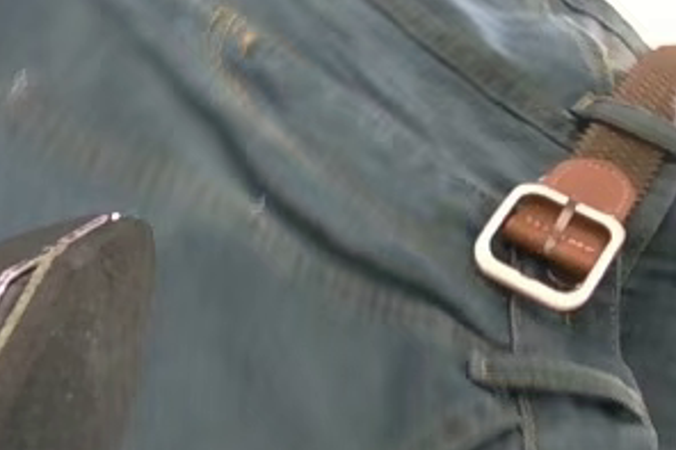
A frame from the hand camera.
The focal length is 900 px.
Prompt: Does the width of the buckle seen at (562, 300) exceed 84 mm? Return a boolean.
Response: False

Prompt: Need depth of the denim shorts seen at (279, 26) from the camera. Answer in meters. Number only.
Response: 0.315

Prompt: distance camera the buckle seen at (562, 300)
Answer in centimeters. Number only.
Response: 28.5

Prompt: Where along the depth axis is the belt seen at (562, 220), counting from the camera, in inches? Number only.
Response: 11.9

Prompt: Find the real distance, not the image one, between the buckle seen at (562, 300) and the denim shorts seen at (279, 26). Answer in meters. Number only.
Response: 0.135

